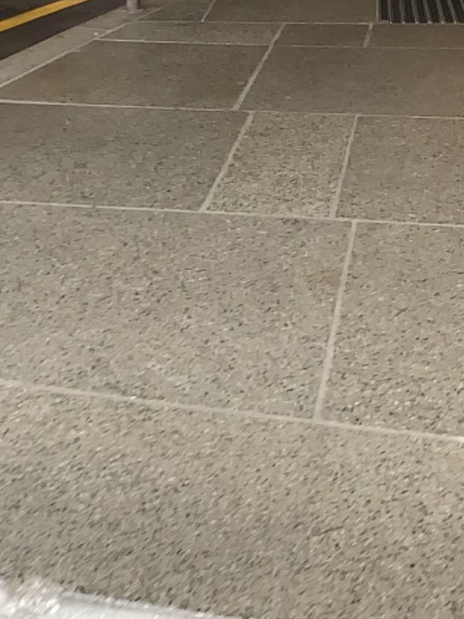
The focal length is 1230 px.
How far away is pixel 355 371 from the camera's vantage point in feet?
5.65

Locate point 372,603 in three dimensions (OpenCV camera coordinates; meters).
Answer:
(0.14, 0.30, 1.28)

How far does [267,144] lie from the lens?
265cm

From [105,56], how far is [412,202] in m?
1.27

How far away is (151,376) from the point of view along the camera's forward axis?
171 centimetres

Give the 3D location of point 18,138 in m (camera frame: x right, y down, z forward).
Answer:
(-0.47, -0.38, 2.69)

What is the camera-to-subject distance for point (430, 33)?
3.57 metres

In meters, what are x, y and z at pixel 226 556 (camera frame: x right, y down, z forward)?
(-0.01, 0.27, 1.34)

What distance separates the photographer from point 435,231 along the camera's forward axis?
7.20ft

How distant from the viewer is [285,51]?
3378 millimetres

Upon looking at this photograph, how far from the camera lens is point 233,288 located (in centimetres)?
197

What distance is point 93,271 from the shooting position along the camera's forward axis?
2032 millimetres

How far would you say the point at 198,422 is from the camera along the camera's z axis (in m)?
1.60
